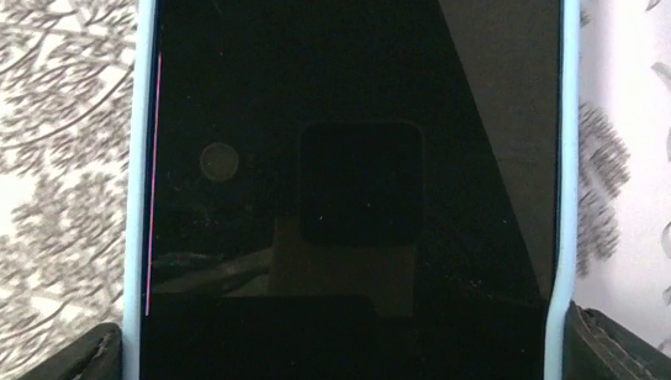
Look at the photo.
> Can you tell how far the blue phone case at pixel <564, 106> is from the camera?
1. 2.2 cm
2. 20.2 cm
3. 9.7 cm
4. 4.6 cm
3
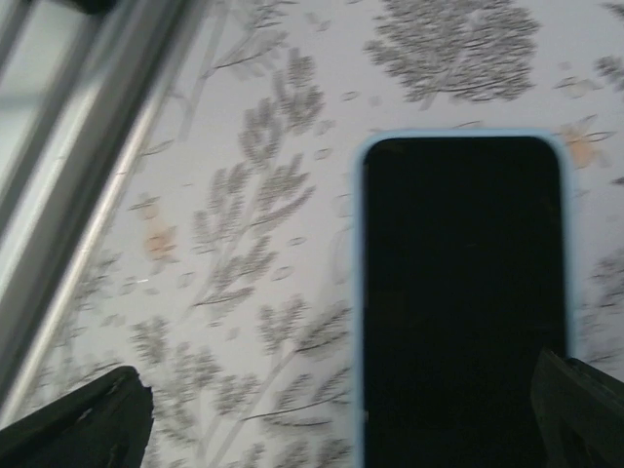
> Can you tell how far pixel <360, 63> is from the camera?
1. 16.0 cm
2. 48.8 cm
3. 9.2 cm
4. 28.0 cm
1
